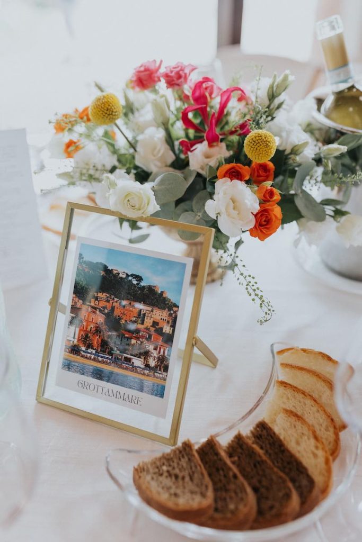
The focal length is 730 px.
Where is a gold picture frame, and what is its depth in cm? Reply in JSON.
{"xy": [190, 332], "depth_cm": 66.8}
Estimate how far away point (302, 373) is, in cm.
70.3
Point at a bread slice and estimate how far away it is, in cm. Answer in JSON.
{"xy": [264, 483], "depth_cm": 58.0}
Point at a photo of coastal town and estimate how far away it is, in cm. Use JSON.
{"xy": [123, 318], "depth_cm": 68.8}
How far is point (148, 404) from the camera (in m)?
0.678
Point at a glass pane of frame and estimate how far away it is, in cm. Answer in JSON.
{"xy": [123, 320], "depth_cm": 68.8}
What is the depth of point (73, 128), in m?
0.834
